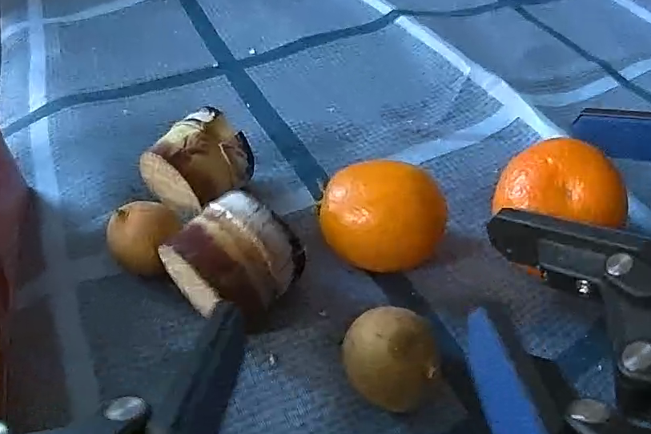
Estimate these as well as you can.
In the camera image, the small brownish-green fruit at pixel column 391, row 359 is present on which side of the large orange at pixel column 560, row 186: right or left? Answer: Left.
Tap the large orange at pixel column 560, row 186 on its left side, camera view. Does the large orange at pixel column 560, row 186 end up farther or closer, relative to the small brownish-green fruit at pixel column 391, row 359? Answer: Farther.
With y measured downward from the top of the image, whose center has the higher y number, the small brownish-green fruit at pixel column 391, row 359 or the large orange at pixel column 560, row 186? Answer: The small brownish-green fruit.
